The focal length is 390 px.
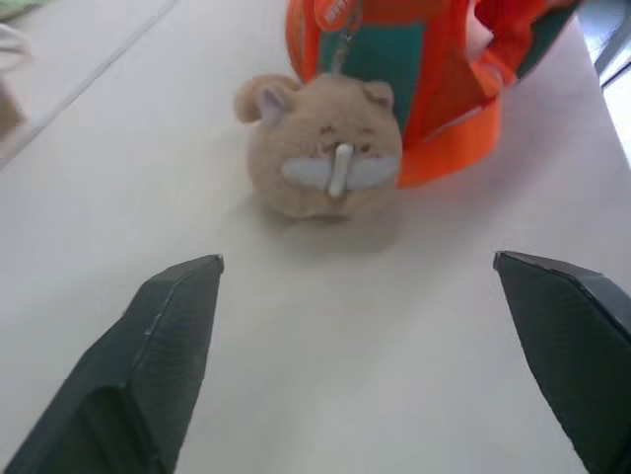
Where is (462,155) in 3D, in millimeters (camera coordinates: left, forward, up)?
(-92, 241, 52)

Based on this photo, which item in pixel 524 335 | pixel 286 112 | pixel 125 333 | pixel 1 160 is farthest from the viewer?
pixel 1 160

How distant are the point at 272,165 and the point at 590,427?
166 millimetres

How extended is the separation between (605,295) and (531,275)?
0.057 feet

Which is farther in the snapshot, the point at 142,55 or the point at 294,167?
the point at 142,55

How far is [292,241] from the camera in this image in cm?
22.1

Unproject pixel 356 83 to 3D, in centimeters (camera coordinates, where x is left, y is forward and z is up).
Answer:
(-2.0, 19.2, 7.7)

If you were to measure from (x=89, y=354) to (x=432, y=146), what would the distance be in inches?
8.57

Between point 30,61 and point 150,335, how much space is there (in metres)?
0.39

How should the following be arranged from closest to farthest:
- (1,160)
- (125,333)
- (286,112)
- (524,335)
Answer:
1. (125,333)
2. (524,335)
3. (286,112)
4. (1,160)

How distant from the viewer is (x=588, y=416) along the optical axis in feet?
0.23

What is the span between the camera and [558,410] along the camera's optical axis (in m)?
0.08

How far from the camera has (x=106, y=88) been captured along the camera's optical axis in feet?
1.05

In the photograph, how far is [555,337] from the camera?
7.7 cm

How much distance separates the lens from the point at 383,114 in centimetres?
19.3

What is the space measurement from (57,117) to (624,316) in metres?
0.36

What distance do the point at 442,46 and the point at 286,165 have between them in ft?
0.32

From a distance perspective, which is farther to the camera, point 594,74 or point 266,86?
point 594,74

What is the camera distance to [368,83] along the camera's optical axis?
0.19m

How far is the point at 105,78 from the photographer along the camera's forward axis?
327 mm

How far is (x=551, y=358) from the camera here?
0.08m

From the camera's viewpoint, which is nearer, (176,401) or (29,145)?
(176,401)

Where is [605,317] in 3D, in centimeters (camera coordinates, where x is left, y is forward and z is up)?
(-4.9, 6.4, -1.3)
